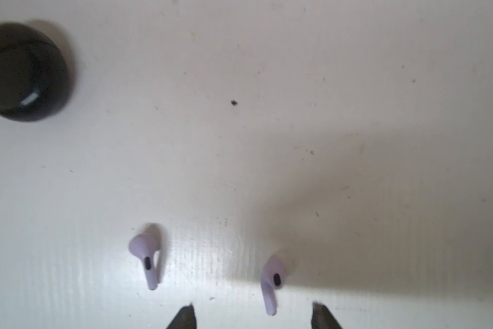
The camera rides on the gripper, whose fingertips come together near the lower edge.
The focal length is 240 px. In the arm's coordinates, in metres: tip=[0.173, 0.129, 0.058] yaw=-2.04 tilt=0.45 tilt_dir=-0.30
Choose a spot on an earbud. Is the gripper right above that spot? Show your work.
Earbud: pixel (272, 275)
Spot straight below the gripper: (258, 268)
Offset right in the image: about 0.009 m
Offset up in the image: about -0.003 m
Image right, in the arm's axes = (cos(yaw), sin(yaw)) = (cos(-2.04), sin(-2.04)) = (-0.452, -0.892)
Image up, in the arm's axes = (-sin(yaw), cos(yaw)) = (0.892, -0.452)
Move = offset right * image right + offset up * image up = 0.009 * (-0.452, -0.892) + (-0.003) * (0.892, -0.452) = (-0.007, -0.007) m
New position = tip + move = (0.173, 0.129) + (-0.007, -0.007) = (0.166, 0.122) m
Length of the move = sqrt((-0.007)^2 + (-0.007)^2) = 0.010 m
Lined up (within 0.02 m)? 0.010 < 0.02, so yes
